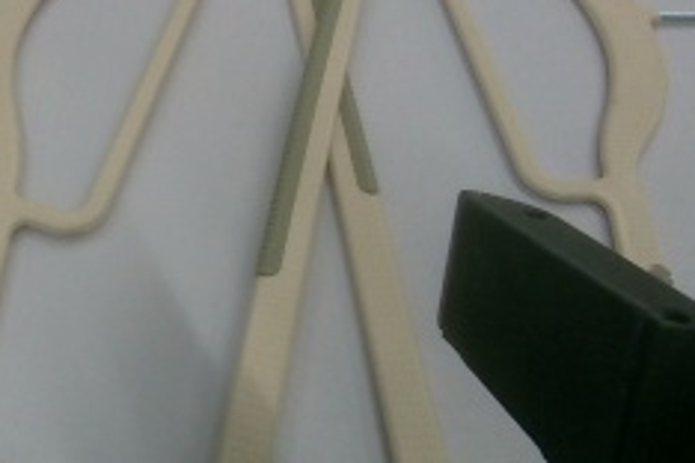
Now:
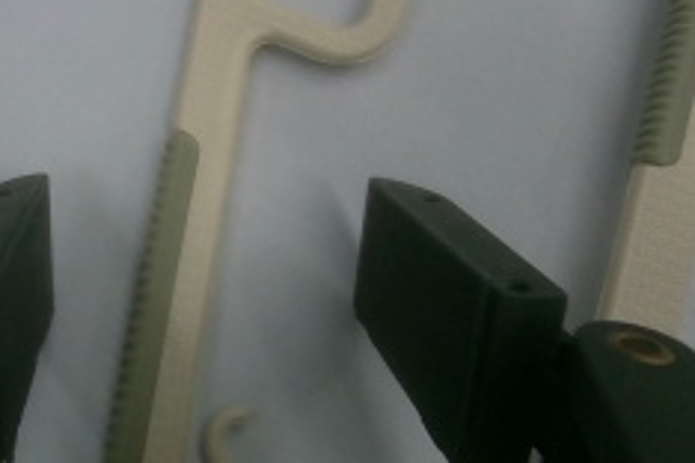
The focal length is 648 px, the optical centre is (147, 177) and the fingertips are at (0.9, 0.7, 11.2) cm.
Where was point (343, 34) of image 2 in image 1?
[73, 214]
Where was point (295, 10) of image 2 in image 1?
[41, 203]
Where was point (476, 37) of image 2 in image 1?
[161, 209]
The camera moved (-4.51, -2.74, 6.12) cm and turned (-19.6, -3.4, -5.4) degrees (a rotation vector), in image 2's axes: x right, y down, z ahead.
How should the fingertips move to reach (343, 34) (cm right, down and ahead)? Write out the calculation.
In image 1: (73, 214)
Lens distortion: small
Corrected for the turn = (73, 214) rotated by (19.6, 3.4, 5.4) degrees = (117, -18)
Disparity in x = 117 - 343 = -226 px
Pixels from centre = 117 - 147 = -30 px
Depth = (focal length · move right - pixels from centre · move ahead) / disparity = (648 · (-4.51) - (-30) · 6.12) / (-226) = (-2922.48 - (-183.6)) / (-226) = -2738.88 / (-226) = 12.1 cm
Right of the camera = (x - centre x) · depth / focal length = (343 - 147) · 12.1 / 648 = 3.7 cm
Down from the camera = (y - centre y) · depth / focal length = (34 - 177) · 12.1 / 648 = -2.7 cm
From the fingertips = (right, down, depth) - fingertips = (3.7, -2.7, 12.1) - (0.9, 0.7, 11.2) = (2.8, -3.4, 0.9) cm
Between the fingers? no
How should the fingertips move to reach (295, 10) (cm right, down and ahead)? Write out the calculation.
In image 1: (41, 203)
Lens distortion: small
Corrected for the turn = (41, 203) rotated by (19.6, 3.4, 5.4) degrees = (85, -33)
Disparity in x = 85 - 295 = -210 px
Pixels from centre = 85 - 147 = -62 px
Depth = (focal length · move right - pixels from centre · move ahead) / disparity = (648 · (-4.51) - (-62) · 6.12) / (-210) = (-2922.48 - (-379.44)) / (-210) = -2543.04 / (-210) = 12.1 cm
Right of the camera = (x - centre x) · depth / focal length = (295 - 147) · 12.1 / 648 = 2.8 cm
Down from the camera = (y - centre y) · depth / focal length = (10 - 177) · 12.1 / 648 = -3.1 cm
From the fingertips = (right, down, depth) - fingertips = (2.8, -3.1, 12.1) - (0.9, 0.7, 11.2) = (1.9, -3.8, 0.9) cm
Between the fingers? no
